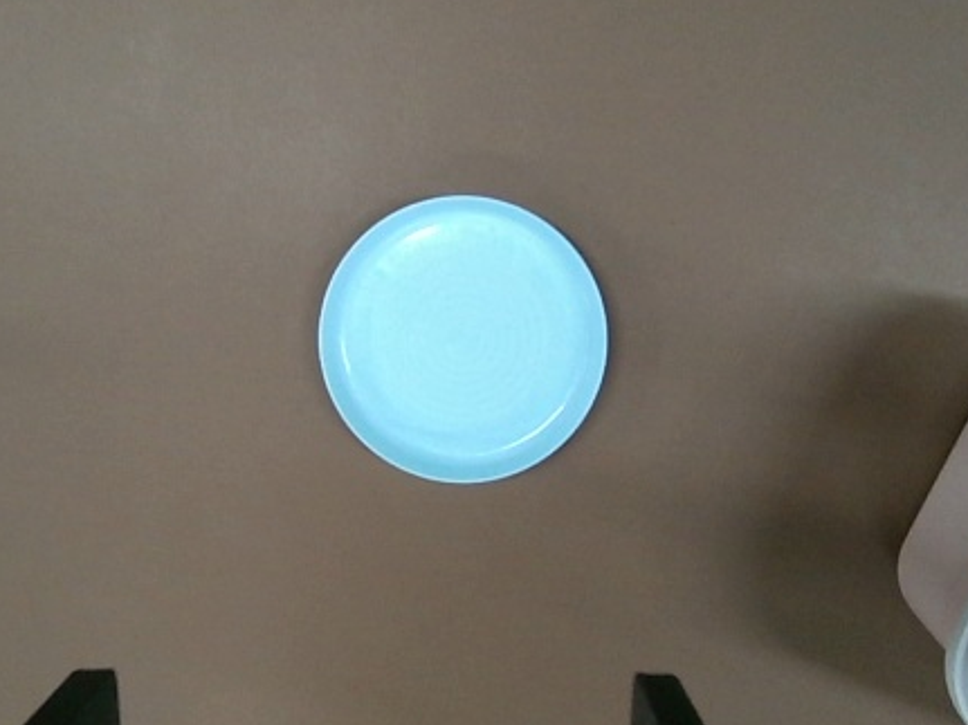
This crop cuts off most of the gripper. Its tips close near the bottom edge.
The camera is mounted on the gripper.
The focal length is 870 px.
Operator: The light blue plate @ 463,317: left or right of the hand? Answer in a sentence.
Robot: Horizontally, the light blue plate @ 463,317 is offset from the gripper to the right.
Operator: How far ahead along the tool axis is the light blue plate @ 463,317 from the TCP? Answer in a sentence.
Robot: The gripper's remaining advance to be level with the light blue plate @ 463,317 is 412 mm.
